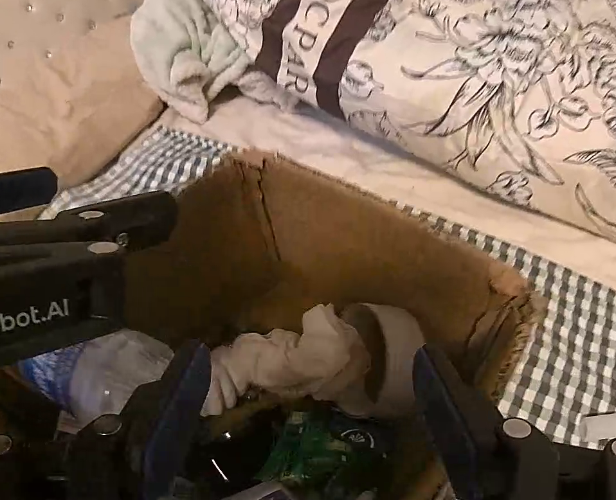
Any idea how far the point at (230,55) is from the point at (366,57) in cm? Reply in plain English.
=> 26.2 cm
Locate the tape roll with one point.
=> (394,334)
Point to the open cardboard box.
=> (345,237)
which is deeper the point at (443,2) or the point at (41,132)
Reply in plain English.
=> That would be the point at (41,132).
Which is closest to the camera between the green packet and the point at (289,308)? Reply in plain English.
=> The green packet sits closer.
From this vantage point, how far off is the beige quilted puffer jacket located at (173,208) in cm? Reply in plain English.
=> I don't see a beige quilted puffer jacket.
